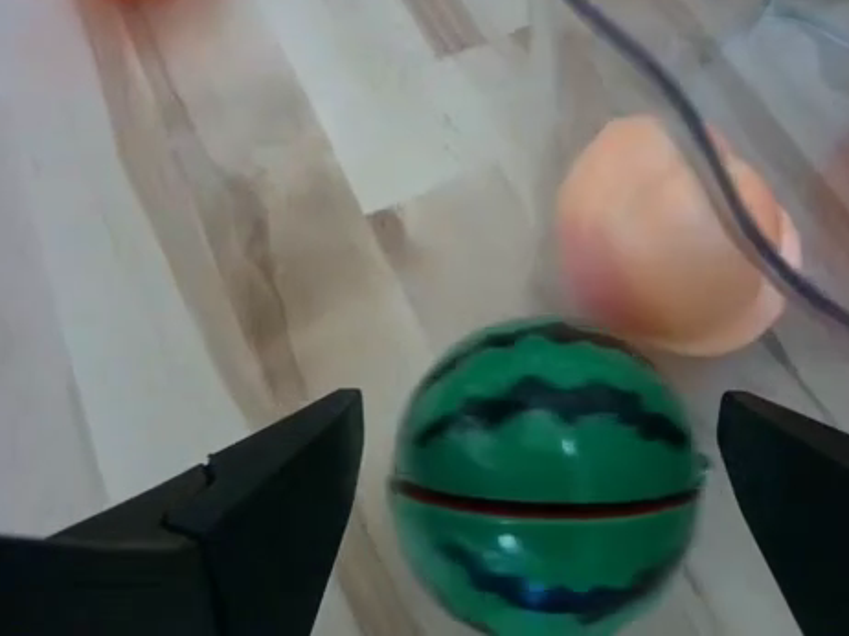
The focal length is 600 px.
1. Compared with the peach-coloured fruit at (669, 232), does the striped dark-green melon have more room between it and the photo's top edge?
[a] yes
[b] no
a
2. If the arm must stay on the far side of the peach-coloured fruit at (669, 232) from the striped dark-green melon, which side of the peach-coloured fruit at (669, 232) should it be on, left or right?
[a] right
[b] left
a
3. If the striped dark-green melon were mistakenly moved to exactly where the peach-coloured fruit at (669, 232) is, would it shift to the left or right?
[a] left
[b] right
b
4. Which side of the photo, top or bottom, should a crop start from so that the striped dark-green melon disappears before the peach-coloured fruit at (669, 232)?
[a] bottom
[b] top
a
